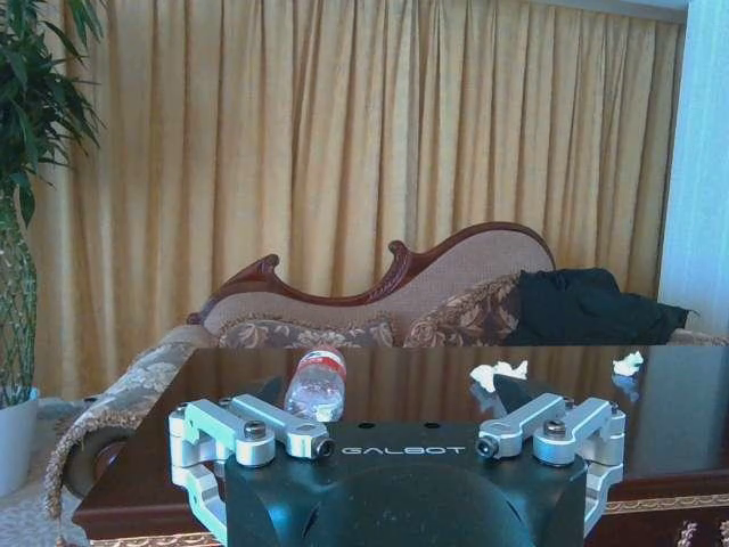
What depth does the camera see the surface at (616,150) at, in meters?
Maybe 2.794 meters.
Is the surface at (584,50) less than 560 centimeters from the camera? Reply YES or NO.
YES.
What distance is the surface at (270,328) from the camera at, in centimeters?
About 169.9 centimeters from the camera.
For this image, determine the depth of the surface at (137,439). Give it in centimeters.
Roughly 47.0 centimeters from the viewpoint.
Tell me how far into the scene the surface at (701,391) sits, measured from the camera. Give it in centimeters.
Looks like 66.5 centimeters.
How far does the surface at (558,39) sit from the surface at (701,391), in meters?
They're about 2.601 meters apart.
